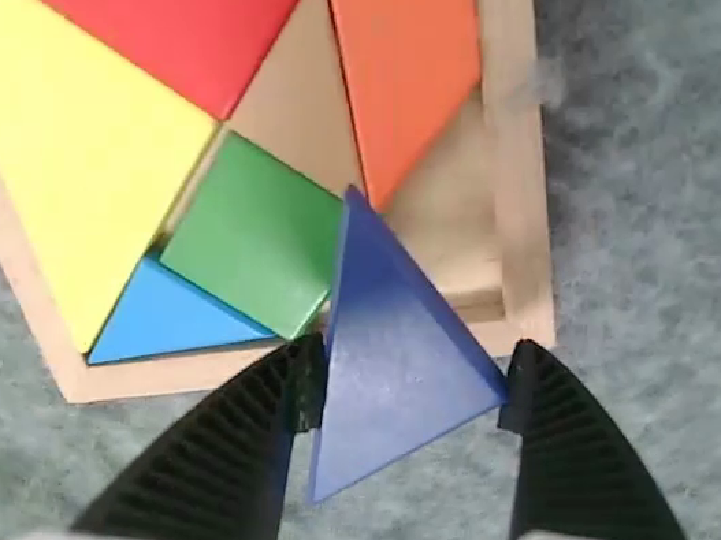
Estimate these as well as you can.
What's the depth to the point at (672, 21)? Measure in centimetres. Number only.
11.6
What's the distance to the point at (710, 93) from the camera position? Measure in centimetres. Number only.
12.0
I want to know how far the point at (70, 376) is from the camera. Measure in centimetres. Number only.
16.1
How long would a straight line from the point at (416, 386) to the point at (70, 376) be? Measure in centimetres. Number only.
9.6
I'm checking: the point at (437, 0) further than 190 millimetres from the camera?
No
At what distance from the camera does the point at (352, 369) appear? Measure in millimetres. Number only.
117
